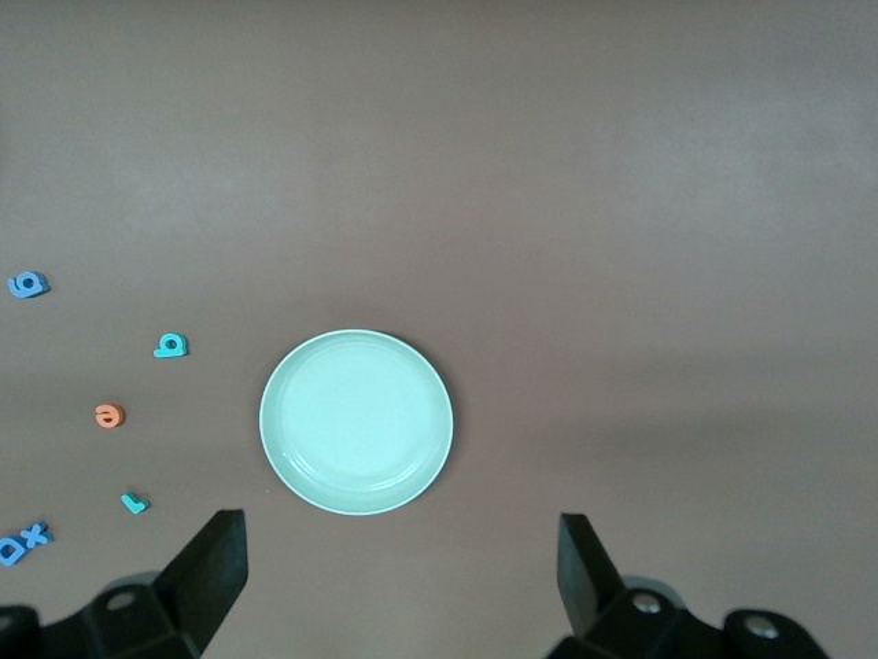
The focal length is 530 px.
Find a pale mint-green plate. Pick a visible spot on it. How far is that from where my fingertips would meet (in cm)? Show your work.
Where the fingertips would meet: at (407, 525), depth ≈ 16.4 cm
Pale mint-green plate: at (354, 412), depth ≈ 56.5 cm
Ahead = object depth - fingertip depth = 56.5 - 16.4 = 40.1 cm
Right of the fingertips ≈ -8.2 cm
Down from the fingertips ≈ 2.6 cm
Total distance = √(ahead² + right² + down²) = √(40.1² + (-8.2)² + 2.6²) = 41.0 cm
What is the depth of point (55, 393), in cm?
57.0
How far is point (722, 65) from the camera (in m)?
0.514
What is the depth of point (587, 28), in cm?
51.0
